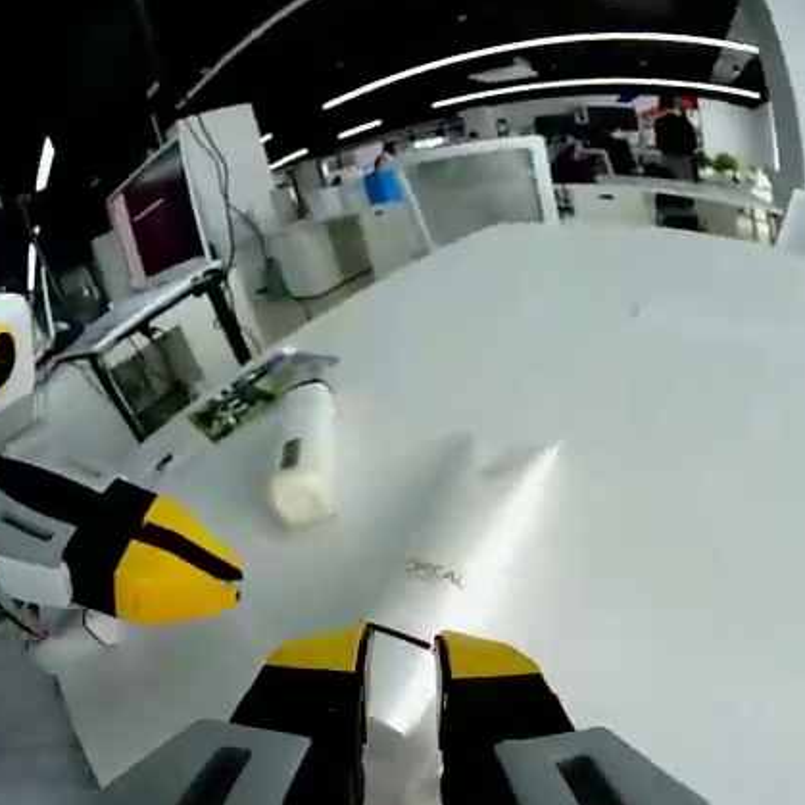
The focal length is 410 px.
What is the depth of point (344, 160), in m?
4.317
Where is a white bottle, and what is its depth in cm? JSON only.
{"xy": [304, 477], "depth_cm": 22.6}
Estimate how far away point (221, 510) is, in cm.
28.2
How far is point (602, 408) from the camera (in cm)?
26.6
